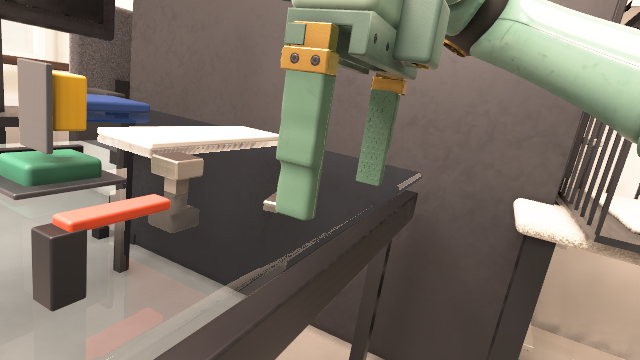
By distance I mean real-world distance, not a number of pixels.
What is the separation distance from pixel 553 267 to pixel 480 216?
0.72 meters

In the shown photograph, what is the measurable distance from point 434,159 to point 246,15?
0.89m

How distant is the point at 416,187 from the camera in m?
1.20

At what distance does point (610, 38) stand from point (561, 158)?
805 mm

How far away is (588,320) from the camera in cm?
153.0

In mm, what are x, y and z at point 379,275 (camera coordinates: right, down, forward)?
(172, 277, 1057)

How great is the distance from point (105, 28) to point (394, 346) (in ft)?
4.50

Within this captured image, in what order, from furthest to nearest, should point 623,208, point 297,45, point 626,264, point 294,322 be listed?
point 626,264 → point 623,208 → point 294,322 → point 297,45

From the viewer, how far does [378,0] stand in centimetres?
16.9

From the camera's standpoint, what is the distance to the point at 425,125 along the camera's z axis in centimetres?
115.7

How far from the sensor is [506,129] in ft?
3.47

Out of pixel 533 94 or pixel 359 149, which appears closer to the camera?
pixel 533 94

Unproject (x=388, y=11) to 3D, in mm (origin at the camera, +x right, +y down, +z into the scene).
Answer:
(34, -85, 183)

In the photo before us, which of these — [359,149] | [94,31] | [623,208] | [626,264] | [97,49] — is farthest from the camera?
[97,49]

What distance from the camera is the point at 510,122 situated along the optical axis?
3.445 ft

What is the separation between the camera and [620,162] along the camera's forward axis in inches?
26.02

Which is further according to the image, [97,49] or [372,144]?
[97,49]

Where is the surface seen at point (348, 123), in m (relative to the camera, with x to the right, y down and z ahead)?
(0.099, -0.197, 1.272)

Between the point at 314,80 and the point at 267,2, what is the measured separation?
134.2 cm

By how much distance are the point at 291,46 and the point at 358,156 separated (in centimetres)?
111.1

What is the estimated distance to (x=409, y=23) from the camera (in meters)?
0.20

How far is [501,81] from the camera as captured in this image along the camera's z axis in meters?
1.05

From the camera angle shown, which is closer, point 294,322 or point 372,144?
point 372,144
